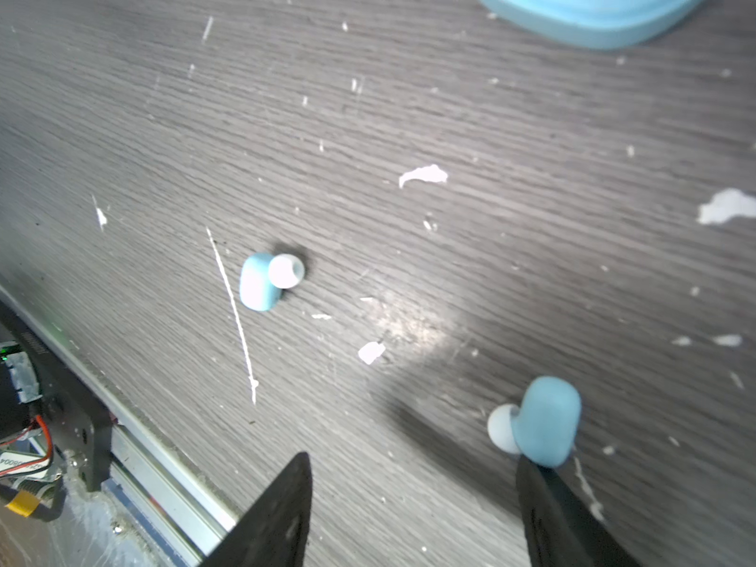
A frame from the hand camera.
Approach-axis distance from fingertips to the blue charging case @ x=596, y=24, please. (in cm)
Approx. 1.5 cm

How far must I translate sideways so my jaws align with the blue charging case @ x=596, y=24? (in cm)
Right by 3.6 cm

